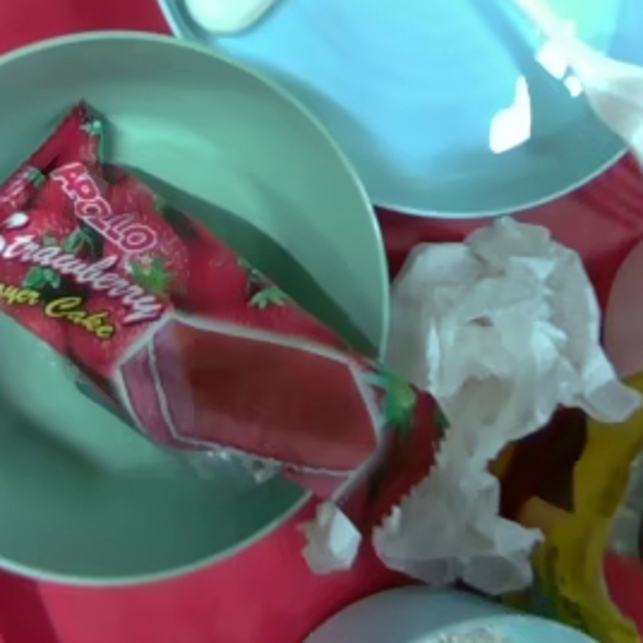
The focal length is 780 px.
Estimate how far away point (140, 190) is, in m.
0.190
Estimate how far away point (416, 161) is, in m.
0.233
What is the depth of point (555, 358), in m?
0.201
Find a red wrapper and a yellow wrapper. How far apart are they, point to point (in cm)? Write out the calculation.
Red wrapper: pixel (231, 375), depth ≈ 16.5 cm
Yellow wrapper: pixel (567, 557), depth ≈ 21.1 cm
Offset in the image plane ≈ 10.7 cm
Depth offset = 21.1 - 16.5 = 4.6 cm
Straight-line distance = √(offset in the image plane² + depth offset²) = √(10.7² + 4.6²) = 11.6 cm
